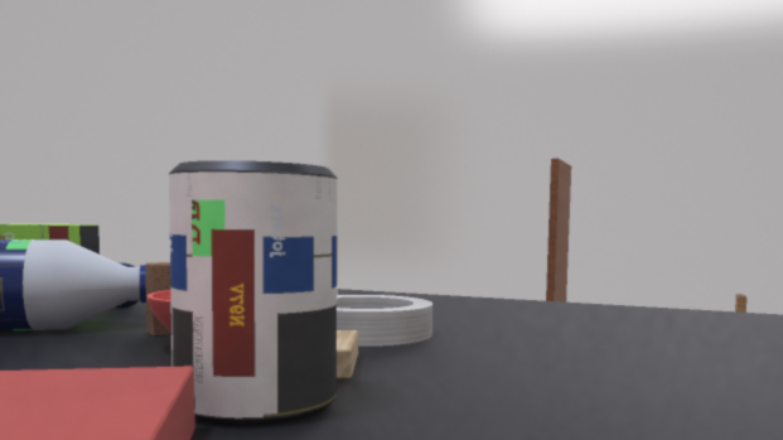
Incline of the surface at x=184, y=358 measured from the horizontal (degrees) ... 90
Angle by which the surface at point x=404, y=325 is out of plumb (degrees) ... 0
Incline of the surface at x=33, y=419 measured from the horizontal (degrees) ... 0
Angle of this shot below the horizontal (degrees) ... 0
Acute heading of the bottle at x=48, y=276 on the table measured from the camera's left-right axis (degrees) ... 15
